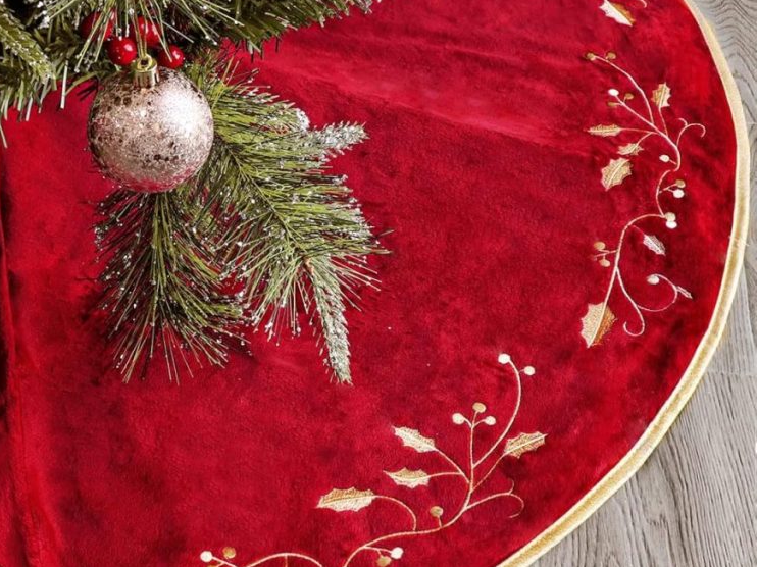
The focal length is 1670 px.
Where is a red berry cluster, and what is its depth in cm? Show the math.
Location: (129, 43)
Edge pixels: (79, 24), (183, 58)
Apparent span = √((183 − 79)² + (58 − 24)²) = 109 px
True span ≈ 6.4 cm
Depth = focal length × true span / apparent span = 1670 × 6.4 / 109 = 98.1 cm
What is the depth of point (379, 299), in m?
1.319
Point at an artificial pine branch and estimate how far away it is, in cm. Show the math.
Location: (239, 240)
Edge pixels: (119, 365), (346, 126)
Apparent span = √((346 − 119)² + (365 − 126)²) = 330 px
True span ≈ 22.3 cm
Depth = focal length × true span / apparent span = 1670 × 22.3 / 330 = 112.9 cm
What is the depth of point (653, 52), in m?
1.490
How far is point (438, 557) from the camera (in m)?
1.178
